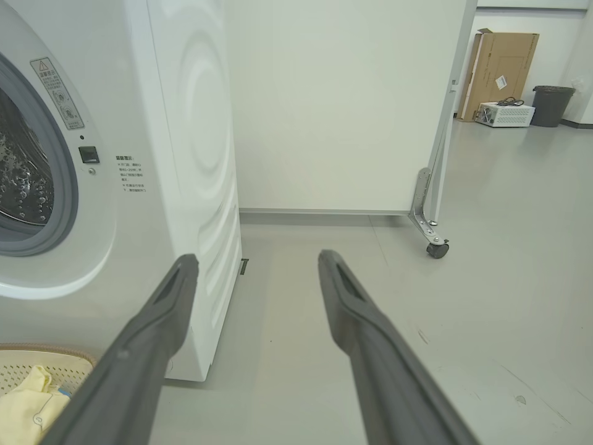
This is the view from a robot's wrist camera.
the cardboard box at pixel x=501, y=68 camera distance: 264.1 cm
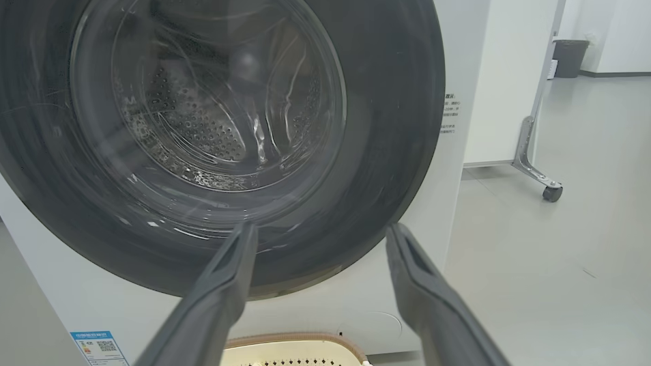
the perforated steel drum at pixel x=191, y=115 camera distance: 42.7 cm
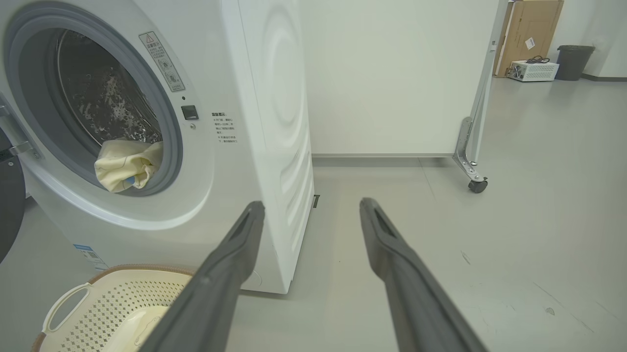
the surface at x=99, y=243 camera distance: 58.7 cm
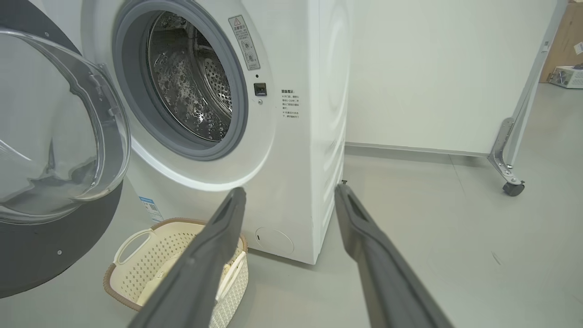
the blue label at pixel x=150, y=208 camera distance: 72.1 cm
